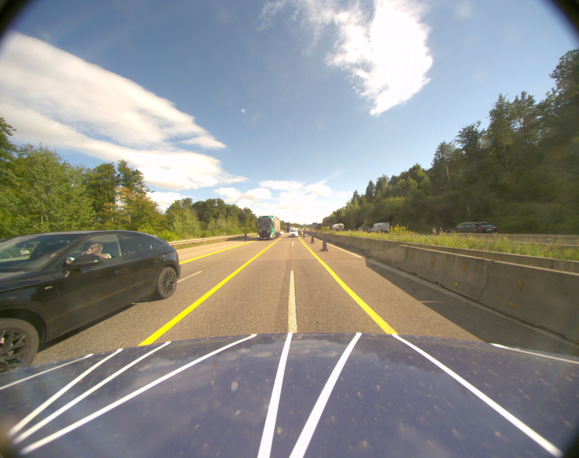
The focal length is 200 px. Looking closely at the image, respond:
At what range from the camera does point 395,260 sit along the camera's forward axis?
26.2ft

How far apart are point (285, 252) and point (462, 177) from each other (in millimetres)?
72170

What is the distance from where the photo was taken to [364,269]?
8109 millimetres

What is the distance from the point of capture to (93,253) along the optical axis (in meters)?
3.55

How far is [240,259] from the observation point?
11.8 m

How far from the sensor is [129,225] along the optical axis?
55757 mm

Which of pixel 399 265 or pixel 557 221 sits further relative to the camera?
pixel 557 221

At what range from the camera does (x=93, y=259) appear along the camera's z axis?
3553 millimetres

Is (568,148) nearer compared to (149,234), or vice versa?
(149,234)

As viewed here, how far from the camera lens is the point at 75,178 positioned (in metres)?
20.0

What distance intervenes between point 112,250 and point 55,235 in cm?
2587

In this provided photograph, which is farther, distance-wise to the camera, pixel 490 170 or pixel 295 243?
pixel 490 170

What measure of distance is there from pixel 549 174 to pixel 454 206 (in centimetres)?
1151

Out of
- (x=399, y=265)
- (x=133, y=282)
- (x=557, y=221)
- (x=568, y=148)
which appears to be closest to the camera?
(x=133, y=282)

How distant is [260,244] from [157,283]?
18.0m

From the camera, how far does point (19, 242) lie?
17.3m

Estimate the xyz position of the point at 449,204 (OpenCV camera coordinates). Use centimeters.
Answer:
(2887, -486, 3693)

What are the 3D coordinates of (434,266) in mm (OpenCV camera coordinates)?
(3865, 936, 5464)

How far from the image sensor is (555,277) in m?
3.78

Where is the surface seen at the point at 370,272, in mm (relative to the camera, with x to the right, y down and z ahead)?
(2941, 1505, 7505)

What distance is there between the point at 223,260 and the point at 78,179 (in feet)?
68.9

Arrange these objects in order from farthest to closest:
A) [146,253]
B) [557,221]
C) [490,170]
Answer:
[490,170], [557,221], [146,253]

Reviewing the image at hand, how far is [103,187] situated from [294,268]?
79742 mm
